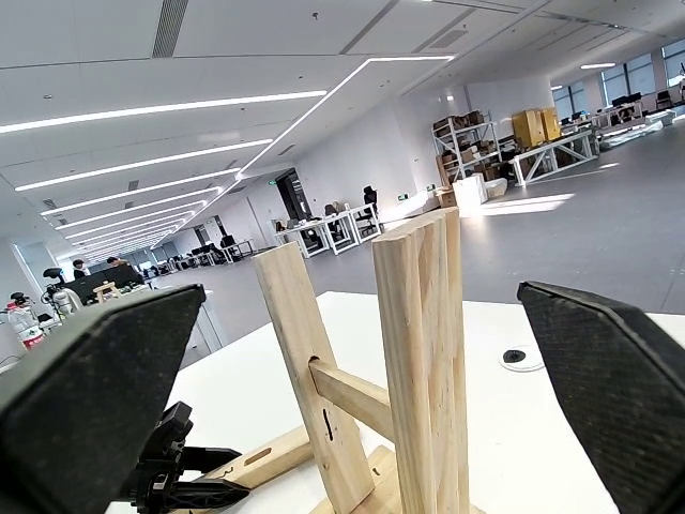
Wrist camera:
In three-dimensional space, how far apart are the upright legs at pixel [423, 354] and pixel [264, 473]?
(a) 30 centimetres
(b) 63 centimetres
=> a
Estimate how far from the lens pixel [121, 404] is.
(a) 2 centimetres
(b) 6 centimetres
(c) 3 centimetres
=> b
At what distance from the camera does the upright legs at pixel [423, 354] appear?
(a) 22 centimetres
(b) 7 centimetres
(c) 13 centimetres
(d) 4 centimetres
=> c
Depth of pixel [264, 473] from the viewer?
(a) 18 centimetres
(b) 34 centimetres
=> b
